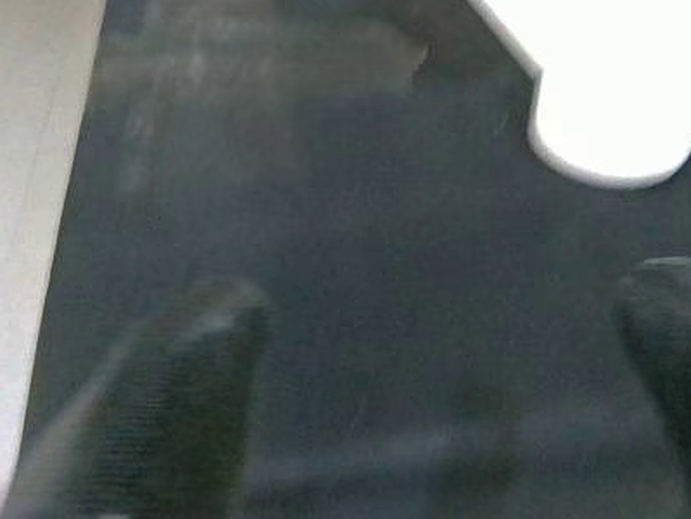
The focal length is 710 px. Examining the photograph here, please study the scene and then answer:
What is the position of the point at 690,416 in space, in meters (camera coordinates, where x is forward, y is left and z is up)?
(0.080, -0.040, -0.018)

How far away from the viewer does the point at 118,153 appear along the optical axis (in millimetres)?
254

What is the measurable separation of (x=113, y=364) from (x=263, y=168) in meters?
0.173

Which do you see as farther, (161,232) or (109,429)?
(161,232)

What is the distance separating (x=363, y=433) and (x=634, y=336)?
90 millimetres

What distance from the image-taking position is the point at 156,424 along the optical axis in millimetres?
70

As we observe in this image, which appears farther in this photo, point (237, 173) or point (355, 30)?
point (355, 30)

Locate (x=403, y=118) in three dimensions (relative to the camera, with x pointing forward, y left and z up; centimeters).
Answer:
(26.4, -2.2, 5.3)

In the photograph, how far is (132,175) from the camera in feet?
0.803

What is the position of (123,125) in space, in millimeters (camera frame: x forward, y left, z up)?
(267, 82, 50)

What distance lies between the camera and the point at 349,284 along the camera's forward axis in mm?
205

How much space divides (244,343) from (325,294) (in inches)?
4.40

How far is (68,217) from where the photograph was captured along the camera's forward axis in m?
0.231

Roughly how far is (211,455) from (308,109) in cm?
21.1

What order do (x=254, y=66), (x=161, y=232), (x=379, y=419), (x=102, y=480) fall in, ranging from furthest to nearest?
(x=254, y=66) > (x=161, y=232) > (x=379, y=419) > (x=102, y=480)

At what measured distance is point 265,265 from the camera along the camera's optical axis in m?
0.212

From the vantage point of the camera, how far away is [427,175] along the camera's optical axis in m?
0.238

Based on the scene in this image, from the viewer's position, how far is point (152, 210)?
231mm

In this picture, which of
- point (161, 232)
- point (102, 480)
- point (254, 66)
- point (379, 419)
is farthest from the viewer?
point (254, 66)

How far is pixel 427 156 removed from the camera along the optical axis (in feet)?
0.807

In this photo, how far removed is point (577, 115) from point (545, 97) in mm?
16

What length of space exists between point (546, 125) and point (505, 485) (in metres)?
0.129

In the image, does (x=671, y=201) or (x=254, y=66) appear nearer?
(x=671, y=201)
